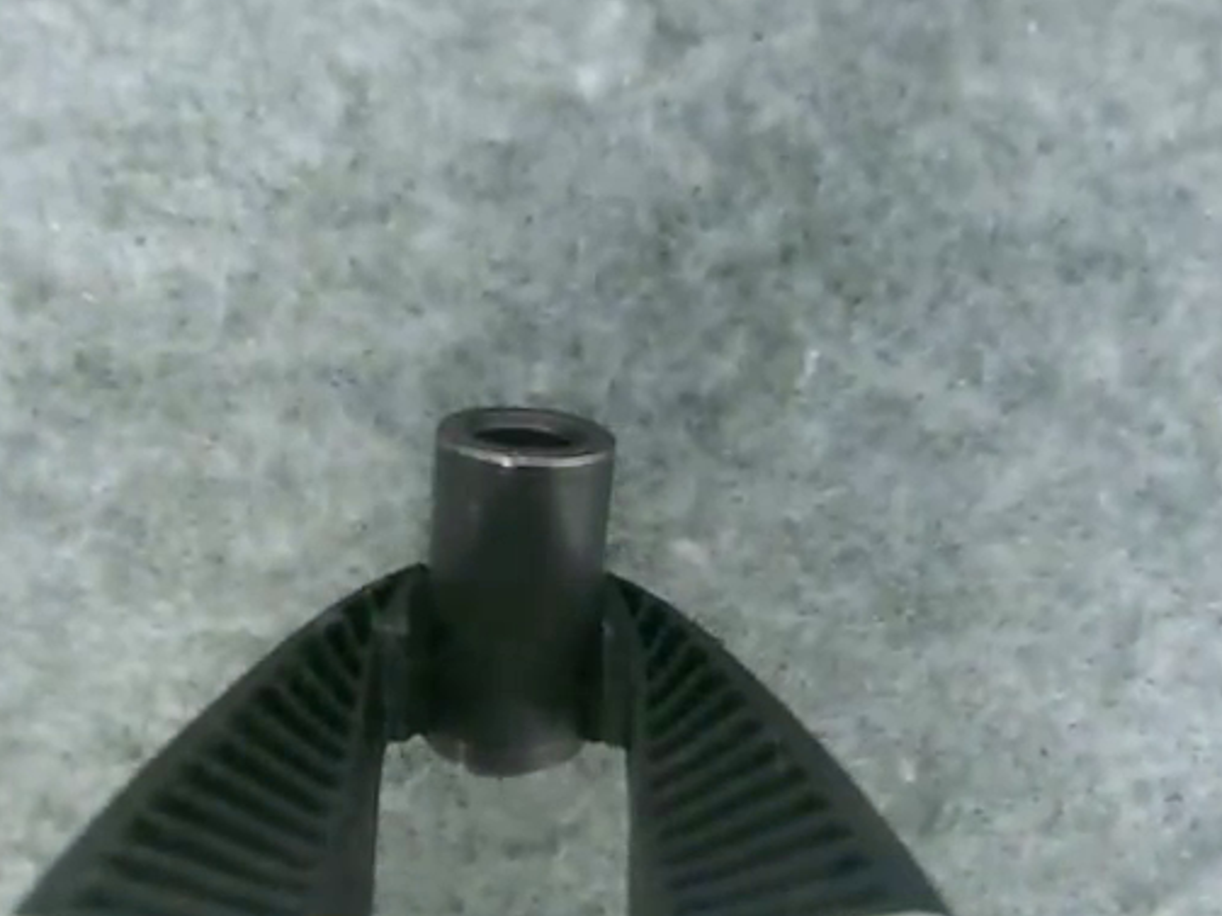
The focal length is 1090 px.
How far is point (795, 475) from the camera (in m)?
0.13
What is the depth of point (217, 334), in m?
0.13
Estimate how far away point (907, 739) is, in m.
0.14
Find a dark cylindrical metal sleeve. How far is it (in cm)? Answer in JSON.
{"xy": [521, 477], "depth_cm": 10.9}
